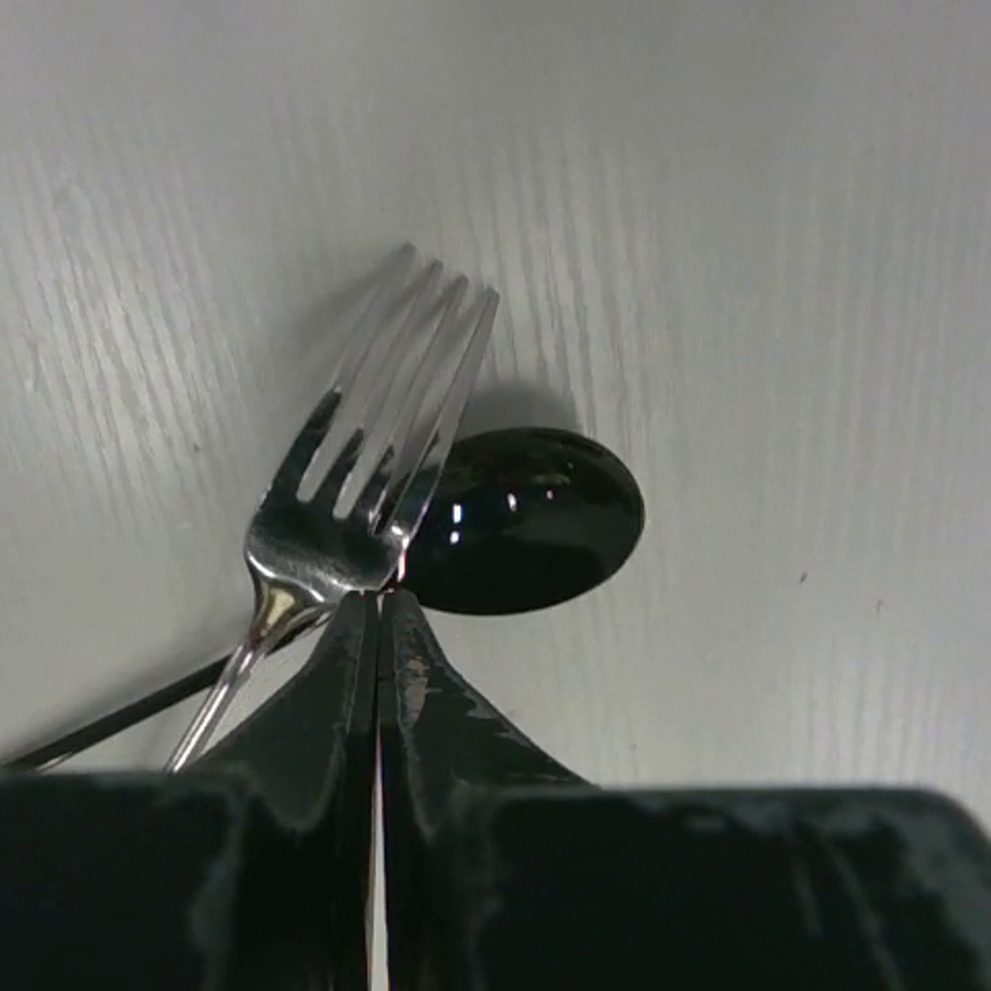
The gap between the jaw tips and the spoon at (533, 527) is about 3 centimeters.
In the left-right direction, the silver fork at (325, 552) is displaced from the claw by 1 centimeter to the left.
